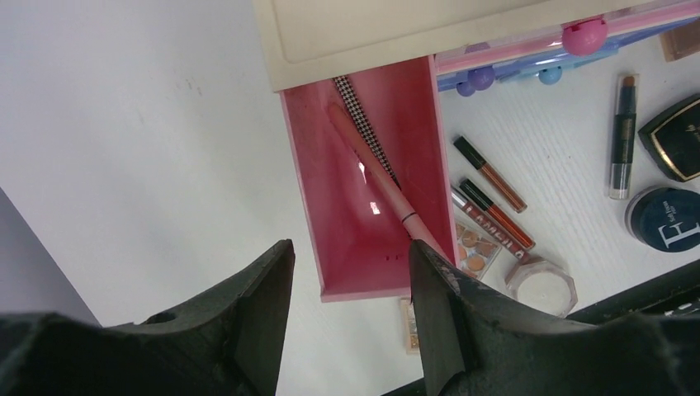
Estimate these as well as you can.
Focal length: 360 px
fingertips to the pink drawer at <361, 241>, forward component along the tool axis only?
Estimated 0.054 meters.
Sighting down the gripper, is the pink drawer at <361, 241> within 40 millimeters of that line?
no
